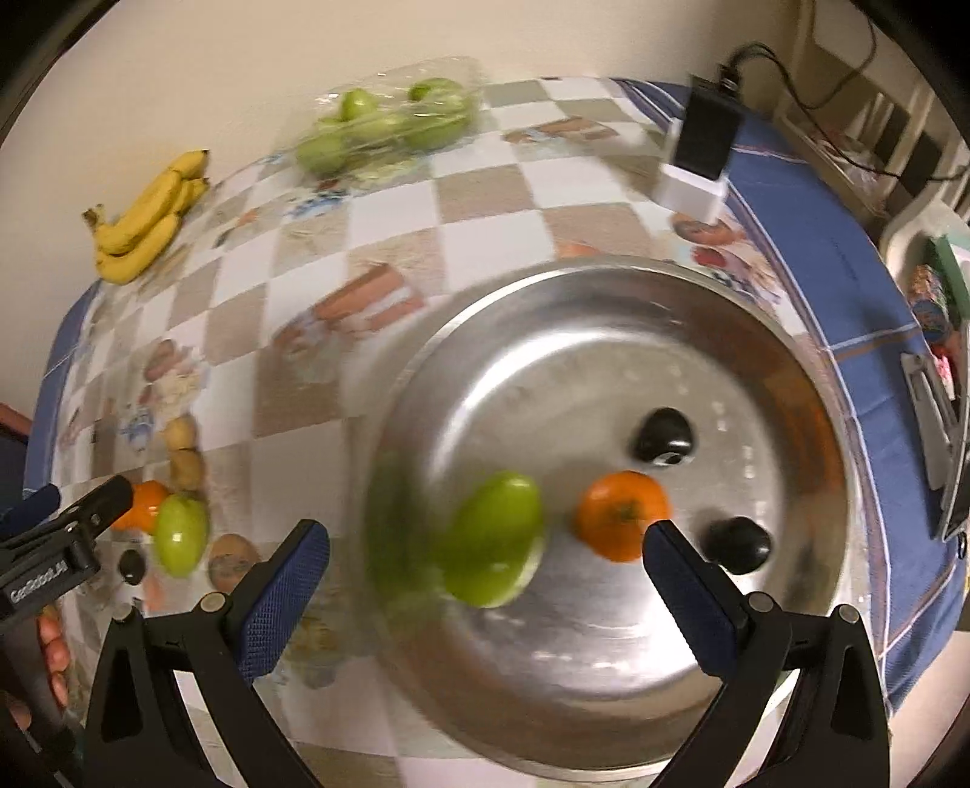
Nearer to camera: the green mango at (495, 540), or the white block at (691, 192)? I'd say the green mango.
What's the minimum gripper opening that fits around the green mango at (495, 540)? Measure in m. 0.038 m, roughly.
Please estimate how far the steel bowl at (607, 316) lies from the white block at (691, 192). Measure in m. It's about 0.128 m.
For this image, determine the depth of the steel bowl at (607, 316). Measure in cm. The steel bowl at (607, 316) sits about 17.6 cm away.
